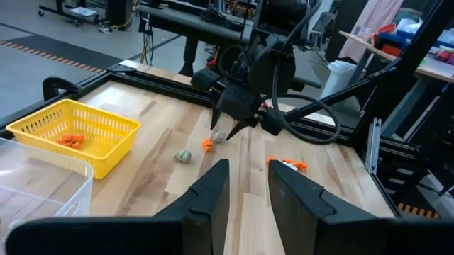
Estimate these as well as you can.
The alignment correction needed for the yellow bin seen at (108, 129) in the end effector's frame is 0.235 m to the left and 0.090 m down.
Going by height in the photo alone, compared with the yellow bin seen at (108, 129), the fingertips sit lower.
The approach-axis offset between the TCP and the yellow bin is 0.300 m.
